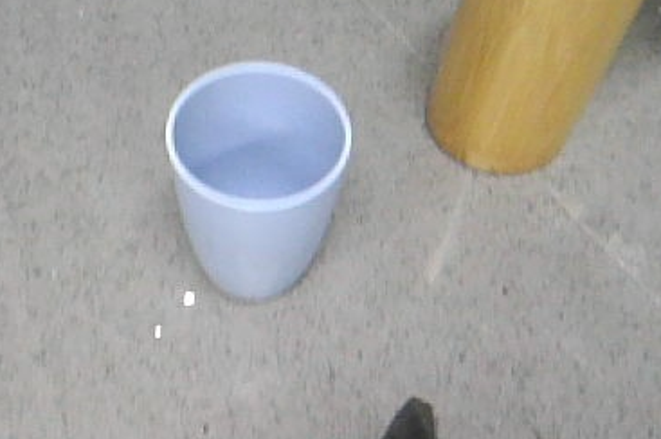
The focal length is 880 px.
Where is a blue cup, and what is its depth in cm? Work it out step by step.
Location: (258, 135)
Endpoints: (243, 64), (291, 287)
Size in pixels = sqrt((291 - 243)**2 + (287 - 64)**2) = 228 px
Physical size ~ 11.1 cm
Distance = focal length * physical size / size in pixels = 880 * 11.1 / 228 = 42.8 cm
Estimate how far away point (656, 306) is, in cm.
45.3
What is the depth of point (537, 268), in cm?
46.4
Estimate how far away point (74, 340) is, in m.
0.441
